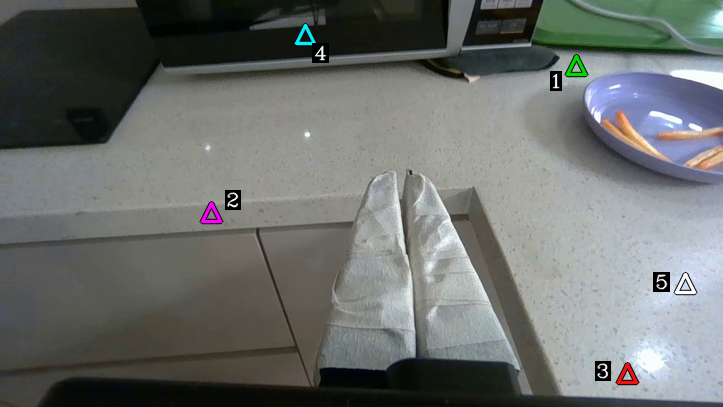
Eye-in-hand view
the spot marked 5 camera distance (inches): 11.1
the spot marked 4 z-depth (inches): 17.1
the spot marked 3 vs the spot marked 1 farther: spot marked 1
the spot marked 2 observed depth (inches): 13.0
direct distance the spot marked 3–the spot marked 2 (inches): 13.5
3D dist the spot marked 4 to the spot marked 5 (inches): 17.5
